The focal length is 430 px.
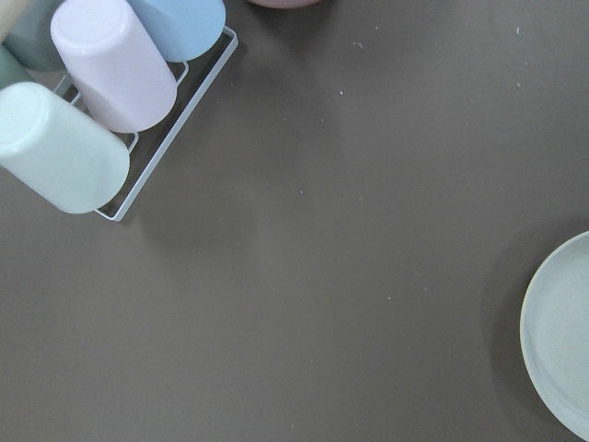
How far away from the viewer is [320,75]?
445 mm

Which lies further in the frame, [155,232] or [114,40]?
[155,232]

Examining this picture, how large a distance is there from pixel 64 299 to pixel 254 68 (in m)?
0.30

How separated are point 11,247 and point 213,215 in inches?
8.14

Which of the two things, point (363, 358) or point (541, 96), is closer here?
point (363, 358)

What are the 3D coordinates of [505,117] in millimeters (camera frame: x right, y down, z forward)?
(214, -108, 434)

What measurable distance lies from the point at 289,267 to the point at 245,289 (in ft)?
0.16

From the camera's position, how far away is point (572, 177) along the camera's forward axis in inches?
16.75

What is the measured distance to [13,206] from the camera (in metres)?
0.44

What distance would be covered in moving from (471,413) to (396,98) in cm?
31.5

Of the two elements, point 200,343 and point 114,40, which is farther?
point 200,343

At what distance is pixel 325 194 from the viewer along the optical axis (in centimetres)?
43.0

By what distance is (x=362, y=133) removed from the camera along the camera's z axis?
0.44 m

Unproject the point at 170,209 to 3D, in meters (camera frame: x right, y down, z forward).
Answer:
(-0.125, -0.014, 0.432)

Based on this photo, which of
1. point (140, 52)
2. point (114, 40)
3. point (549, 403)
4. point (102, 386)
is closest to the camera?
point (114, 40)

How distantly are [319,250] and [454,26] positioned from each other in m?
0.27

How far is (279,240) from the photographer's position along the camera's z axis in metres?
0.42

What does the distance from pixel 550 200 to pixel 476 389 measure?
0.20 metres

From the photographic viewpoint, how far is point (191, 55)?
362 millimetres

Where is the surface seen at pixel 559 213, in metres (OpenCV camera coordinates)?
(0.261, -0.010, 0.422)

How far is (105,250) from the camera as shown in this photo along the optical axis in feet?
1.41

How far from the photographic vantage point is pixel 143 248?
0.43m

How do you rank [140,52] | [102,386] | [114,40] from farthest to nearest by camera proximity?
1. [102,386]
2. [140,52]
3. [114,40]
